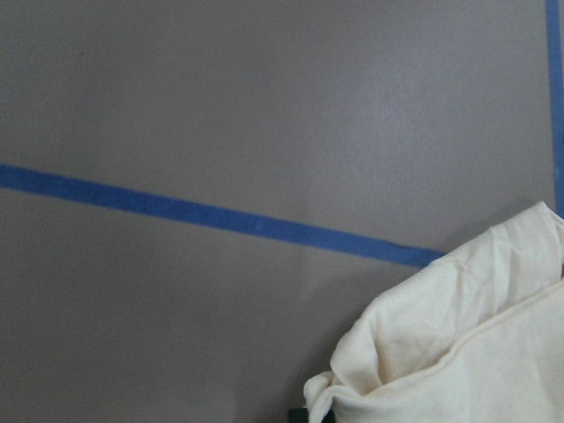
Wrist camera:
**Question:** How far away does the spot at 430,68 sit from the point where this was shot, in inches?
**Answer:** 10

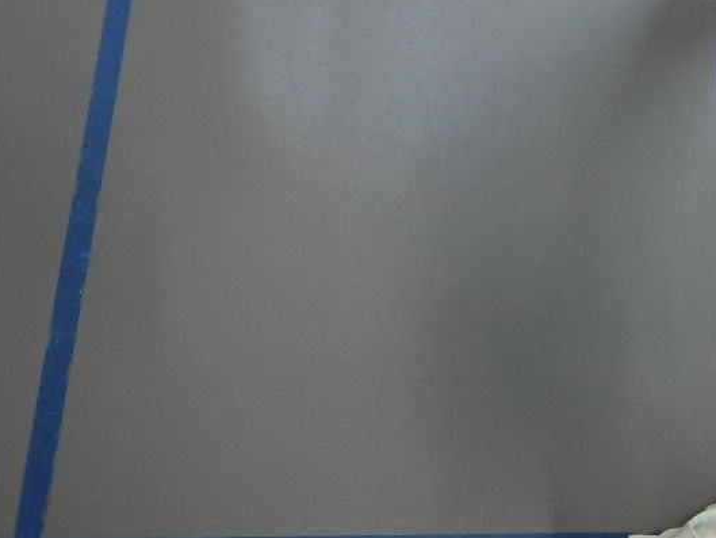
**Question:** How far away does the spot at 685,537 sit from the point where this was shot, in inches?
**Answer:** 13

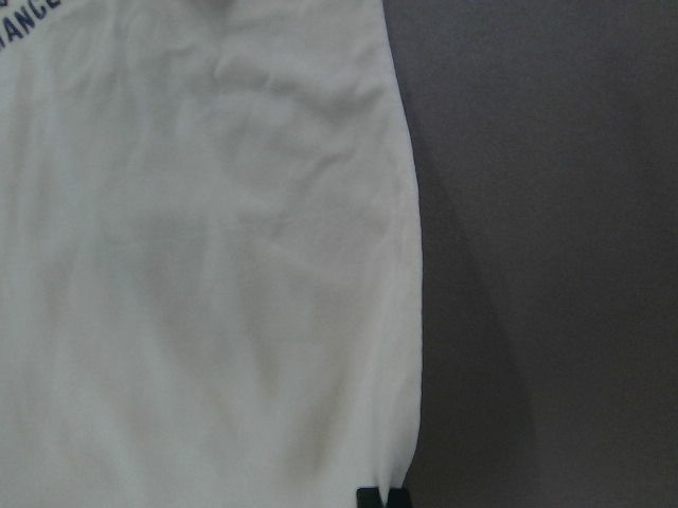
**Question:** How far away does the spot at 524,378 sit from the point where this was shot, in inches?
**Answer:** 7

